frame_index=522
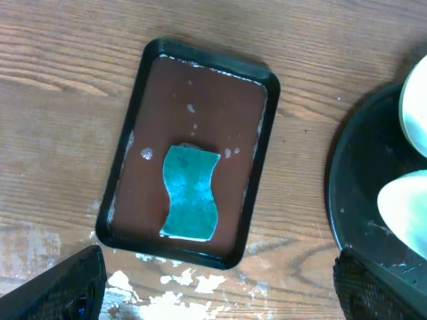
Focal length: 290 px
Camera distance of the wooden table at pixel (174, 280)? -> 397 mm.
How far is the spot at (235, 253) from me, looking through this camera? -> 396 mm.
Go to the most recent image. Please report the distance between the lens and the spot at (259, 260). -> 416 mm.
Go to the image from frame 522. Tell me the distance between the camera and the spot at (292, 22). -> 444 mm.
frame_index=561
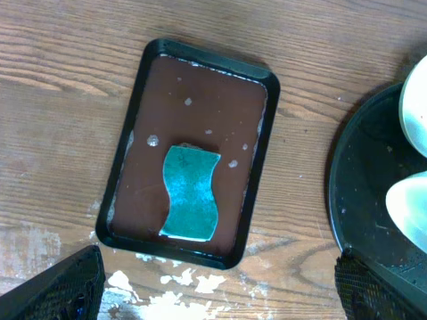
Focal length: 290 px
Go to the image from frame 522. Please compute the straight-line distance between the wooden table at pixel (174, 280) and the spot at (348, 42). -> 449 mm.
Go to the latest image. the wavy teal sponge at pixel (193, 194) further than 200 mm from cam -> Yes.
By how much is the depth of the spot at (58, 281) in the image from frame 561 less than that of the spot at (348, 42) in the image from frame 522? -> 385 mm.
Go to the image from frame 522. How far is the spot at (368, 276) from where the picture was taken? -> 74 mm.
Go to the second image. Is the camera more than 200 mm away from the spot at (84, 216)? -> Yes.
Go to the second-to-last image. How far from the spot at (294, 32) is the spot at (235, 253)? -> 341 mm.
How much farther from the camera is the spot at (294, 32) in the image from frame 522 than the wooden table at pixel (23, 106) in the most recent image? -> 60 mm.
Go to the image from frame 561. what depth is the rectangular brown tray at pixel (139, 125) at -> 396 mm.
